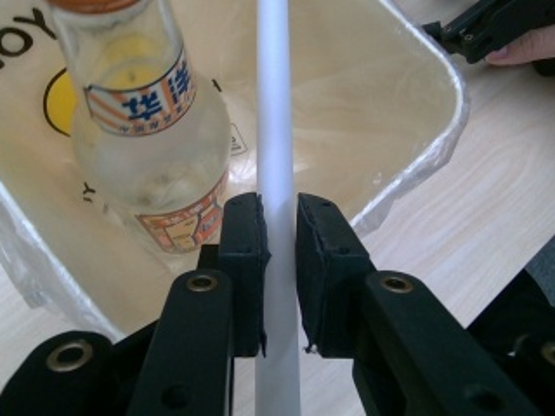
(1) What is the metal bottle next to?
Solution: The bottle is actually clear, not metal, and it's next to a white rod.
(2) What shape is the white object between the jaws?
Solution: It is a long, straight, thin rod.
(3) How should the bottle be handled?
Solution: Grip it gently but firmly around its body and keep it from knocking against hard things, as it may be glass.
(4) What distance separates the white tube at (276, 104) from the camera? I need it in inches.
Solution: 5.1 inches
